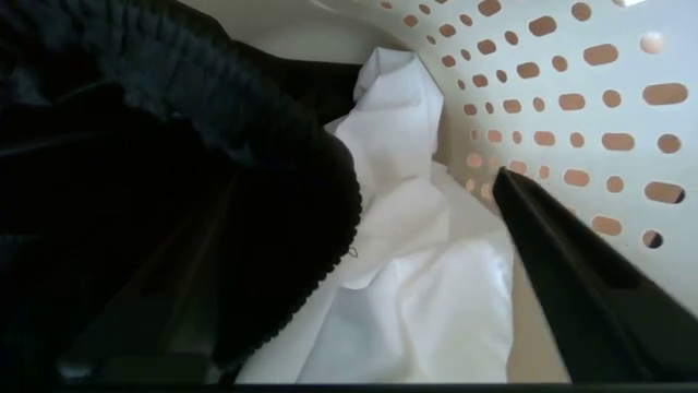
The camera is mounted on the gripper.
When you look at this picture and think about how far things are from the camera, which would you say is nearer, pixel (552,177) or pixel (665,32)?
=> Pixel (665,32).
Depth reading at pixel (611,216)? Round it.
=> ~10 inches.
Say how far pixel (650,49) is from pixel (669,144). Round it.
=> ~2 inches.
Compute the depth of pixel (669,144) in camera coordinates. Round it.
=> ~8 inches.
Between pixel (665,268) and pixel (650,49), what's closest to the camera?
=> Pixel (650,49).
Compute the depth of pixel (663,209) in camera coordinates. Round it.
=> ~9 inches.
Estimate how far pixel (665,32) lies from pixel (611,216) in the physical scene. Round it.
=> ~5 inches.
